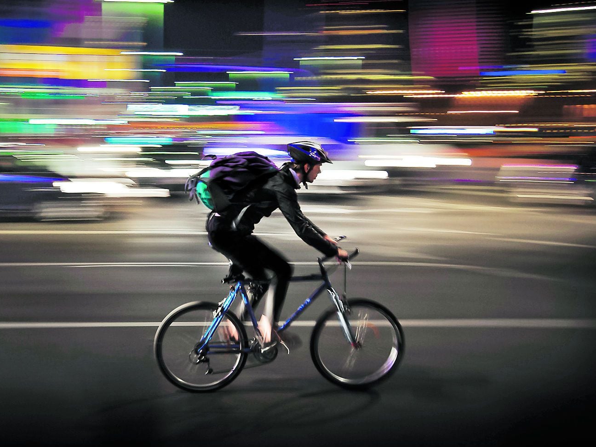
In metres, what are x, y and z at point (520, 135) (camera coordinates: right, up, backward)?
(16.58, 6.52, -51.54)

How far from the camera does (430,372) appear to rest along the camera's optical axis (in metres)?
4.99

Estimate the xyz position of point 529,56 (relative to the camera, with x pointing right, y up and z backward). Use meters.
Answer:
(21.92, 15.83, -65.60)

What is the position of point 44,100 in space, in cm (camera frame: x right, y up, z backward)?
(-781, 378, -2122)

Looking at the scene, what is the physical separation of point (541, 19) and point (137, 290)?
188ft

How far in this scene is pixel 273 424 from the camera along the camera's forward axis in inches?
158

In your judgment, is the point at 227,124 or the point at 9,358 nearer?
the point at 9,358

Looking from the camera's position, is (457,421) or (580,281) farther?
(580,281)

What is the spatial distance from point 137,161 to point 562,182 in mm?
15447

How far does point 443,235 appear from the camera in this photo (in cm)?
1304

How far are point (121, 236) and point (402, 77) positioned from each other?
206 ft

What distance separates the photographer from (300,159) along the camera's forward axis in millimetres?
4457

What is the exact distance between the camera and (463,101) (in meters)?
68.9

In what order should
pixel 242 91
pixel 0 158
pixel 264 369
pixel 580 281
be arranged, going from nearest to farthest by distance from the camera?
pixel 264 369
pixel 580 281
pixel 0 158
pixel 242 91

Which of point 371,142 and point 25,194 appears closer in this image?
point 25,194

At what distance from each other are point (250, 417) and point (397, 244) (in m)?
7.86

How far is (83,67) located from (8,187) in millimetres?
20636

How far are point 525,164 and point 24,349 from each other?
1980 cm

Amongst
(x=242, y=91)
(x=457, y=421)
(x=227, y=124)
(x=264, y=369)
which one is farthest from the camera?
(x=242, y=91)

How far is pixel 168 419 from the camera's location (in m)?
4.07

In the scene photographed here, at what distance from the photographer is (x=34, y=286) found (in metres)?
8.13

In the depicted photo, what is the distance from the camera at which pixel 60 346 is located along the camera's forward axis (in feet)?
18.4

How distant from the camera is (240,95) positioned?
52.1 m
